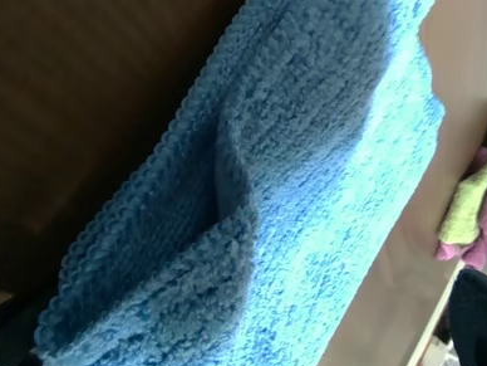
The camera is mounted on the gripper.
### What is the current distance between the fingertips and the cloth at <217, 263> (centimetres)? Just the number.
1.2

